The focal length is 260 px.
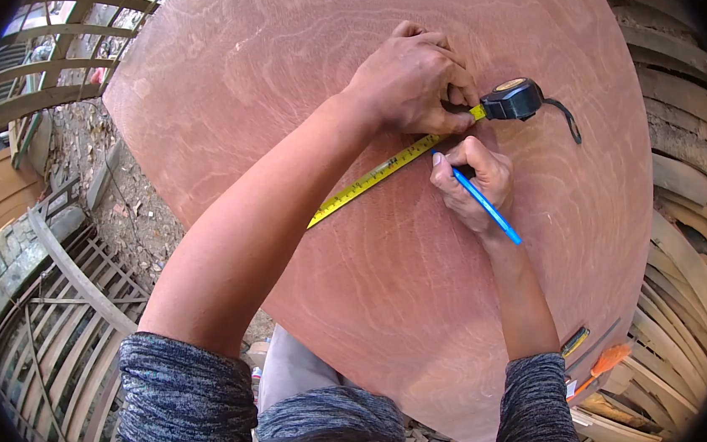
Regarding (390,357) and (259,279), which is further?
(390,357)

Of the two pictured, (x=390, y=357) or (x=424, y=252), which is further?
(x=390, y=357)

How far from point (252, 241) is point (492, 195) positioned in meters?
0.21

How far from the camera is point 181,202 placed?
31.3 centimetres

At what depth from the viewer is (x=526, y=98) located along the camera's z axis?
18.9 cm

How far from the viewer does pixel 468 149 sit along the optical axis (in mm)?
215

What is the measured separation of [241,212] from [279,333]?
54.4 cm

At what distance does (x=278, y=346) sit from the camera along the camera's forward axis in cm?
55.5

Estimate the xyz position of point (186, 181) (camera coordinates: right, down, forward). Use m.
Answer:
(-0.230, -0.055, 0.300)

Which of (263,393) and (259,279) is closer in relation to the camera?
(259,279)

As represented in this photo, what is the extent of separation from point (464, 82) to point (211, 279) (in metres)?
0.26

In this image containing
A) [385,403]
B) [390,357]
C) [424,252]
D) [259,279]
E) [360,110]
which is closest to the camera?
[259,279]

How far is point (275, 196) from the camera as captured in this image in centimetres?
16.0

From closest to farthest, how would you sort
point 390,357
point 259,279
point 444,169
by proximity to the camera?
point 259,279, point 444,169, point 390,357

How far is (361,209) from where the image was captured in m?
0.31

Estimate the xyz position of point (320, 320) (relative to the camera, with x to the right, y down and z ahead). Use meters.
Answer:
(-0.054, 0.163, 0.399)

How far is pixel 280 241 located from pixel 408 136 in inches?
7.30

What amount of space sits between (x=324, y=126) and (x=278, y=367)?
524mm

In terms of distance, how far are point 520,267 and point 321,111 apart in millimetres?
279

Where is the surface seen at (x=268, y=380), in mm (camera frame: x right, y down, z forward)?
(-193, 362, 482)

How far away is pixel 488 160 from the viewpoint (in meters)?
0.21

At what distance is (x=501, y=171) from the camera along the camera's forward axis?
209mm

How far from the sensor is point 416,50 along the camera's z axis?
0.19m
